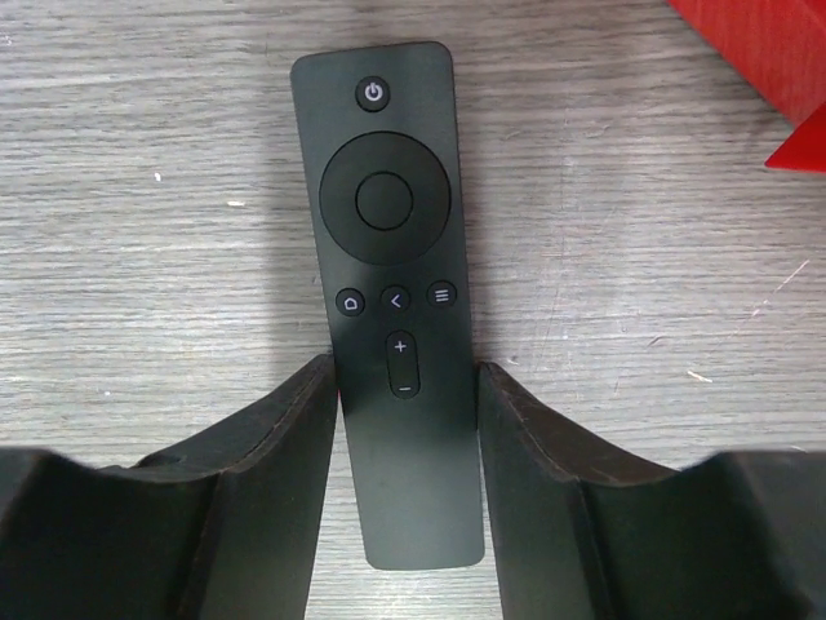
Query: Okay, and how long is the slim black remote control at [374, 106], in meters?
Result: 0.148m or so.
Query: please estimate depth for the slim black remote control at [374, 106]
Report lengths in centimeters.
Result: Somewhere near 11.6cm.
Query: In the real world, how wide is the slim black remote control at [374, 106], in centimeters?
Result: Something like 3.7cm.
